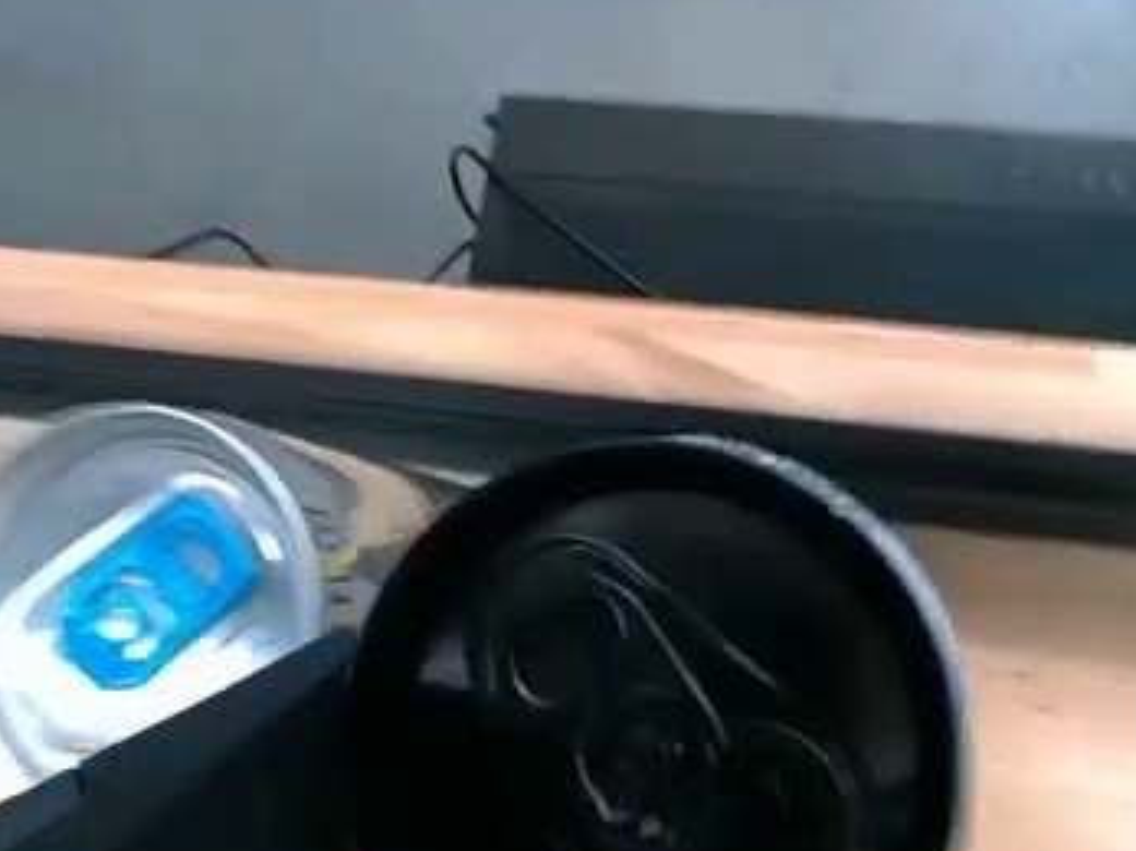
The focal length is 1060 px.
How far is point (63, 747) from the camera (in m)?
0.121
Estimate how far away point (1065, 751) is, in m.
0.232
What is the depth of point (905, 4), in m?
1.157
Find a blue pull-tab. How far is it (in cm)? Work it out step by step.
Pixel: (165, 580)
Edges: (70, 661), (233, 524)
Size in pixels = √((233 − 70)² + (661 − 524)²) = 213 px
Real size ≈ 2.5 cm
Distance from the camera = focal length × real size ÷ size in pixels = 1060 × 2.5 ÷ 213 = 12.4 cm
